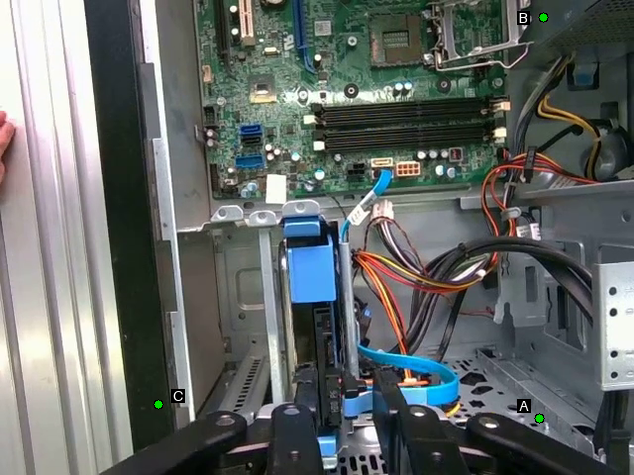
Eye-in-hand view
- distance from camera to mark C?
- 0.173 meters
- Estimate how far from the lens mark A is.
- 0.240 meters
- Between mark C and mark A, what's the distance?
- 0.222 meters
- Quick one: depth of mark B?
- 0.277 meters
